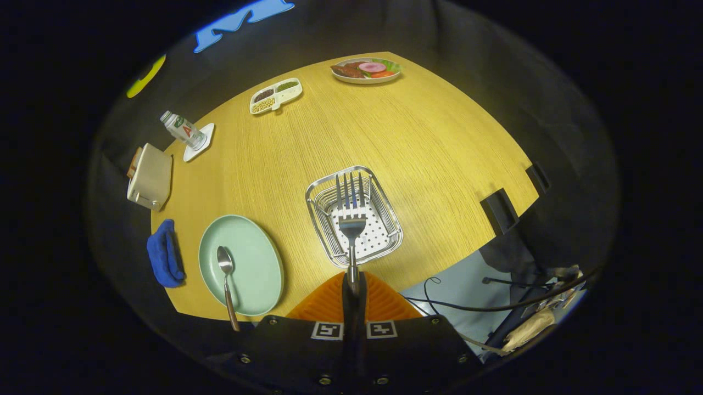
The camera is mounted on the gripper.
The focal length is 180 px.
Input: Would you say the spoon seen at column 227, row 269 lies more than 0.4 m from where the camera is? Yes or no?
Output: no
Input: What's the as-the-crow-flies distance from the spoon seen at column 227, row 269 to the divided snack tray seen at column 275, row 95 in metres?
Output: 0.52 m
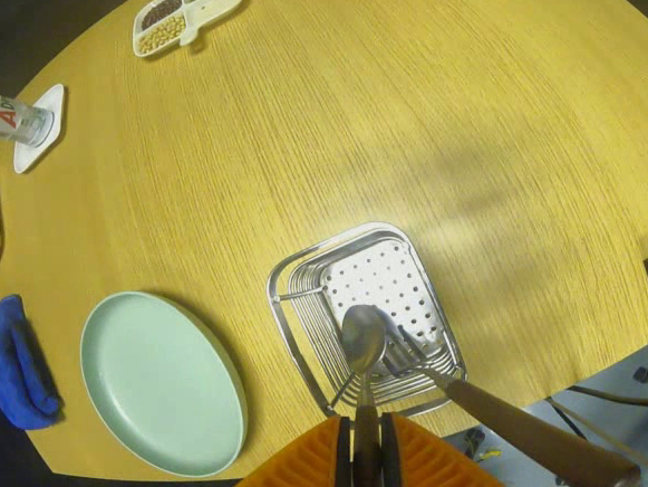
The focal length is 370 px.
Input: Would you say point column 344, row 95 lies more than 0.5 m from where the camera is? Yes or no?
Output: no
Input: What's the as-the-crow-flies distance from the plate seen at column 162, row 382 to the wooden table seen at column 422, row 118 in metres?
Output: 0.36 m
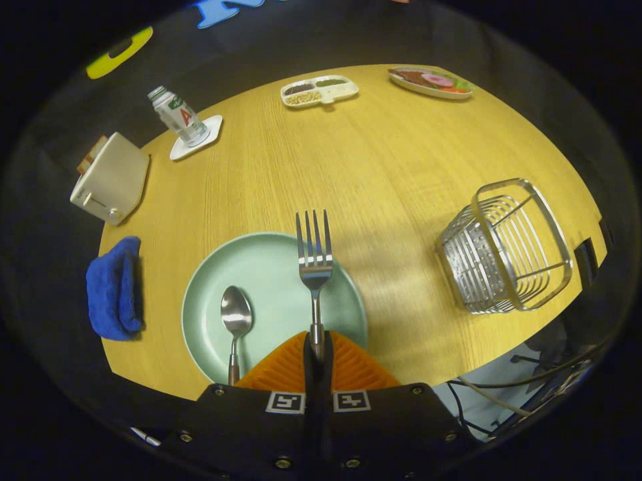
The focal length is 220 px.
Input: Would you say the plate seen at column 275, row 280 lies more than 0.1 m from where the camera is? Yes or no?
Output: yes
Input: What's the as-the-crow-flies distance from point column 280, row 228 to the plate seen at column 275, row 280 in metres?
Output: 0.07 m
